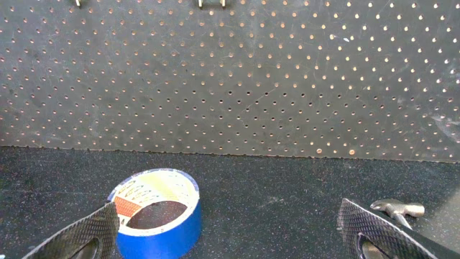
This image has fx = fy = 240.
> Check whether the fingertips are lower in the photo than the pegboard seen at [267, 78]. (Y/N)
Y
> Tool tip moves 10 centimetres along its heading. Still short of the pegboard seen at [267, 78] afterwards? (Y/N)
Y
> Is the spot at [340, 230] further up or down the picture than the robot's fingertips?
down
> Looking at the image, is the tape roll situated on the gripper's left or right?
left
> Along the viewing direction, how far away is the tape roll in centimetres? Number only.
28.1
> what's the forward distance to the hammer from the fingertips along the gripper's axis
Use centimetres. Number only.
13.7
